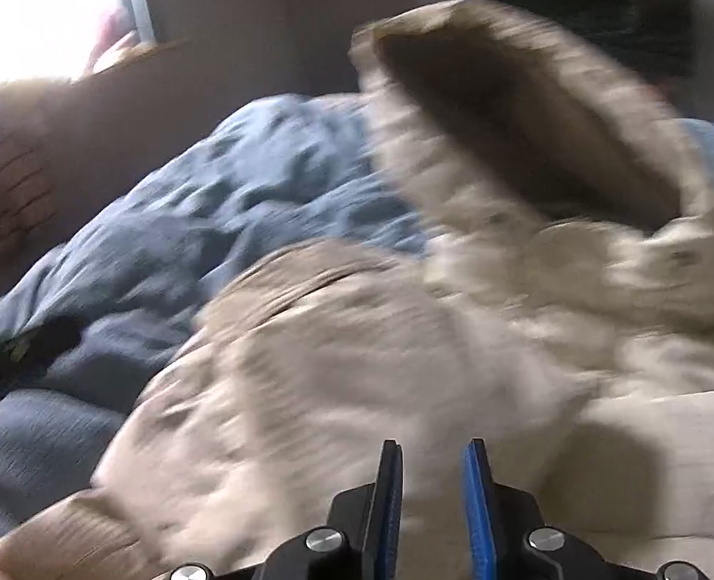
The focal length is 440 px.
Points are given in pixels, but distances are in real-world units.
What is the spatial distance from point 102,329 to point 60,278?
14.8cm

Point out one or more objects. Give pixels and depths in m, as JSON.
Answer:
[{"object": "hood", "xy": [544, 167], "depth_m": 0.316}, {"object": "dark screen", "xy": [587, 1], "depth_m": 1.081}, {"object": "jacket", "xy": [688, 491], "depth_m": 0.152}]

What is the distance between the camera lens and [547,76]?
26.6 centimetres

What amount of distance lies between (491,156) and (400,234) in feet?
0.474

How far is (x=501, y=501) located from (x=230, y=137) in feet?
2.797

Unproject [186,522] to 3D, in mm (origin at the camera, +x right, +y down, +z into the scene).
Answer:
(-89, 110, 187)

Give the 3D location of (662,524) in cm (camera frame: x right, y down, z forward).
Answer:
(13.7, 10.6, 14.6)

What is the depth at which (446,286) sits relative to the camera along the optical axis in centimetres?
34.9

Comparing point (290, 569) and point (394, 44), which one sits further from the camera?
point (394, 44)

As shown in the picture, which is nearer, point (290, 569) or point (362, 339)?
point (290, 569)

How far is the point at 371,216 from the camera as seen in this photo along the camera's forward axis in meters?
0.473

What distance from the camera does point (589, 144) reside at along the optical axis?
0.270m

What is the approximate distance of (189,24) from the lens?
1.493 m

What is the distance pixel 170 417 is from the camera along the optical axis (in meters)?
0.242

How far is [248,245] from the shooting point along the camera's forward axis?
1.553 feet

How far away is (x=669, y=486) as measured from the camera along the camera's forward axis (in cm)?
15.8

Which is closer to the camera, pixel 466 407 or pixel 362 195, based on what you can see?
pixel 466 407

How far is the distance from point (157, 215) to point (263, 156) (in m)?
0.213
